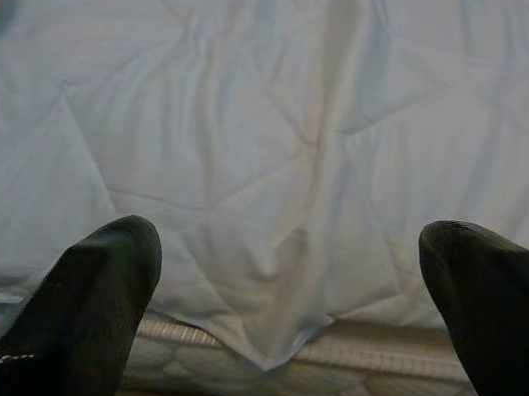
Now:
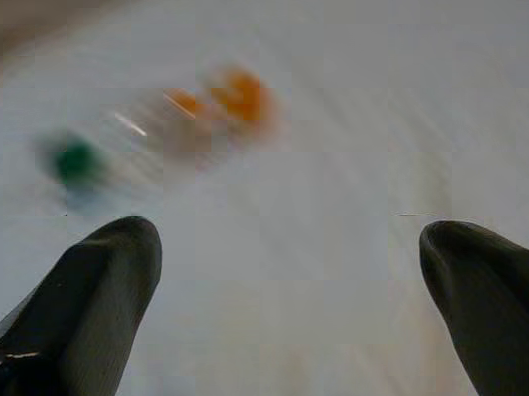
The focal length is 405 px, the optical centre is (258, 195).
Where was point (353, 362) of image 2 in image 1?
[264, 105]
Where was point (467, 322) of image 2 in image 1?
on the gripper
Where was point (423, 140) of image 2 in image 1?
out of view
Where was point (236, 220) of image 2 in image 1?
[157, 7]
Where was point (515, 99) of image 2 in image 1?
out of view
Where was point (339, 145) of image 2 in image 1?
out of view
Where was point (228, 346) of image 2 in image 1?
[157, 105]
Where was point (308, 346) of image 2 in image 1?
[225, 98]
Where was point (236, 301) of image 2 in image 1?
[161, 71]
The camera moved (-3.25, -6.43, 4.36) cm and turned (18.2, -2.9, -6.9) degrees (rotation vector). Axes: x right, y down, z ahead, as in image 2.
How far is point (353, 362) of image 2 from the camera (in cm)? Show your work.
Same point in image 1: (264, 105)
Lens distortion: small
Without the rotation = (264, 105) rotated by (-18.2, 2.9, 6.9) degrees = (287, 237)
Disparity in y = 237 - 362 = -125 px
Pixels from centre = 237 - 195 = 42 px
Depth = (focal length × move down - pixels from centre × move ahead) / disparity = (405 × (-6.43) - 42 × 4.36) / (-125) = (-2604.15 - 183.12) / (-125) = -2787.27 / (-125) = 22.3 cm
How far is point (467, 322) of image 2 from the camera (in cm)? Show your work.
Same point in image 1: it moves with the camera, so can't triangulate
Depth by eye ≈ 8.3 cm
